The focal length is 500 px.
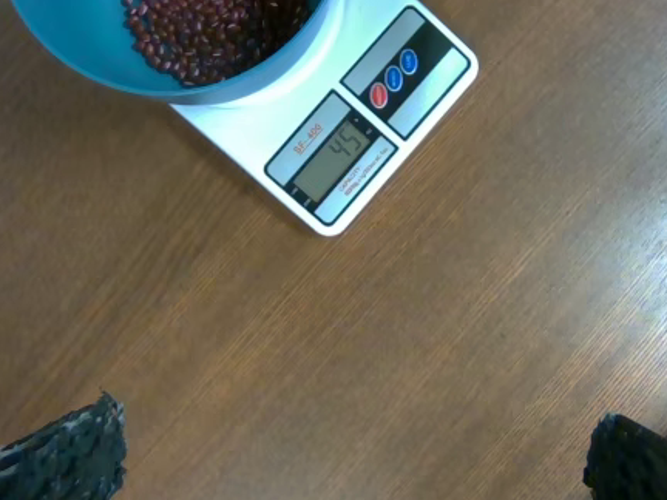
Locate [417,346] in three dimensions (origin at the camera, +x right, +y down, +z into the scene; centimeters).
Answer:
(5.5, 6.3, 32.4)

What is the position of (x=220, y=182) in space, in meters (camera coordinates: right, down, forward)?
(-0.075, -0.044, 0.340)

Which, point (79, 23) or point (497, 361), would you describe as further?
point (497, 361)

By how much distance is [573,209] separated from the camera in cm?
32.4

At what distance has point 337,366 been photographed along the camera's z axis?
32.7cm

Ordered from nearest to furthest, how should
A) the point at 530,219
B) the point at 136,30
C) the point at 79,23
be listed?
the point at 79,23, the point at 136,30, the point at 530,219

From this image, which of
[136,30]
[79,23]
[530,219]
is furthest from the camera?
[530,219]

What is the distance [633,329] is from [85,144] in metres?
0.386

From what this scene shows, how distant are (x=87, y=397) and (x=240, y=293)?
0.121 metres

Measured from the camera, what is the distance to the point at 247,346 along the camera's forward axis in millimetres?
331

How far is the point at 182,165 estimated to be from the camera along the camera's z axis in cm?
34.2

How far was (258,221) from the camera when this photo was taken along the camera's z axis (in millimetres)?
336

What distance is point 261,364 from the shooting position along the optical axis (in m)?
0.330

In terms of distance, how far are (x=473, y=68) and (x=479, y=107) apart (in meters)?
0.026

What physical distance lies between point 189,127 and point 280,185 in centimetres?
8.1

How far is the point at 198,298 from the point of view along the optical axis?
0.335 metres

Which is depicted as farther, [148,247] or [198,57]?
[148,247]

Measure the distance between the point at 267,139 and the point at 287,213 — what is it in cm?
5.0

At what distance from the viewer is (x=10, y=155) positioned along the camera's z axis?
35.0cm

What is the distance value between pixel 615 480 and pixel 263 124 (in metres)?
0.276

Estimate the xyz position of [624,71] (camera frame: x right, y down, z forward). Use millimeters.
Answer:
(198, -121, 329)

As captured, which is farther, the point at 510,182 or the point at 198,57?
the point at 510,182

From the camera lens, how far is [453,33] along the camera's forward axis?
0.319 m
